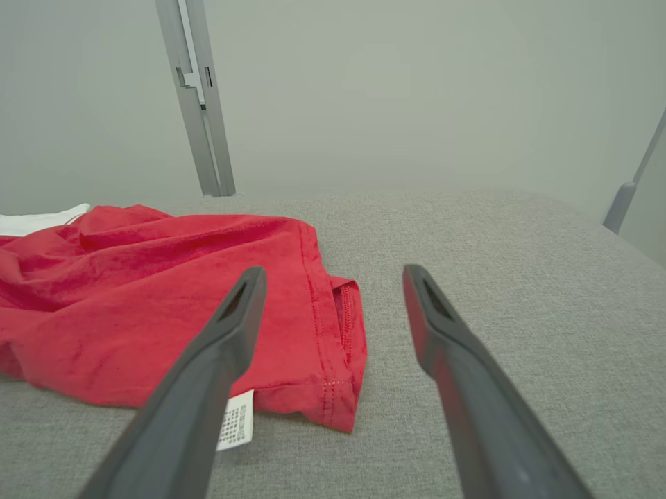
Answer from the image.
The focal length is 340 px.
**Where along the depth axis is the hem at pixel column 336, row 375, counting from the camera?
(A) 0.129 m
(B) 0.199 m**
B

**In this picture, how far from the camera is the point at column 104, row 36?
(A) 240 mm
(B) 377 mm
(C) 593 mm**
C

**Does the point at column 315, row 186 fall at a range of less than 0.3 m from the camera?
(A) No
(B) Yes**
A

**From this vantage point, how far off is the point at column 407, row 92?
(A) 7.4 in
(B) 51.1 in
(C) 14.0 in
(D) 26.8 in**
D

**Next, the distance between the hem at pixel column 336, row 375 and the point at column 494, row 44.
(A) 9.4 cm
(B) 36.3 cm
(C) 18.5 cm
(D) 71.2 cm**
D

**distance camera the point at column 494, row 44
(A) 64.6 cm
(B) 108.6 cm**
A

